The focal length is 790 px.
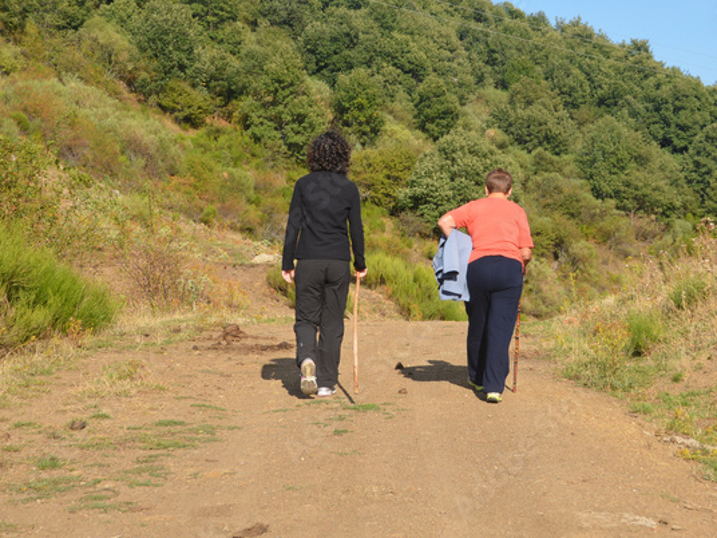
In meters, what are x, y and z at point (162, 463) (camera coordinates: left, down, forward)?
(1.32, 1.32, 5.64)

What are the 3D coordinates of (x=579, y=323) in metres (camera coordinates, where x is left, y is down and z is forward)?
(-3.62, 0.88, 12.70)

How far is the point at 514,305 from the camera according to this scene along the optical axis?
25.1 ft

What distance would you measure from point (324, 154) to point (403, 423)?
267cm

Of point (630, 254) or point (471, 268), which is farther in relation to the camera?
point (630, 254)

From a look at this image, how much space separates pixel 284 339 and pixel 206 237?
16431 mm

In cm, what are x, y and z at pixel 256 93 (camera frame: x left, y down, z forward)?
(622, -1084, 4856)

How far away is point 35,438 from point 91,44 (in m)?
44.4

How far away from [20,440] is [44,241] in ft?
24.7

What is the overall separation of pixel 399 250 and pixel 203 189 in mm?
9246

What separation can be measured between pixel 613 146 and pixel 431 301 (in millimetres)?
46311

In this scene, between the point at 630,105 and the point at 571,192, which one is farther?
the point at 630,105

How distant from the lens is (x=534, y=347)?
1203cm

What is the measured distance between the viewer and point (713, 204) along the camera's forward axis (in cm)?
6487

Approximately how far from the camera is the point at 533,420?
6.88m

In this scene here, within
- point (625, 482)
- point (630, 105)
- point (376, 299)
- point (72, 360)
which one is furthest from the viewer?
point (630, 105)

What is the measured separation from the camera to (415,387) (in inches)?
325

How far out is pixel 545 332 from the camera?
13.1 meters

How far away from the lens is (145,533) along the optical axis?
430cm

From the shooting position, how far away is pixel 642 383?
28.9ft

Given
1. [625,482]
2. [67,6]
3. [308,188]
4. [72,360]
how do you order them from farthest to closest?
[67,6] > [72,360] > [308,188] > [625,482]

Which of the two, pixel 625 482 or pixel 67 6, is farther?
pixel 67 6

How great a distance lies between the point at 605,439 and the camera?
6523 millimetres
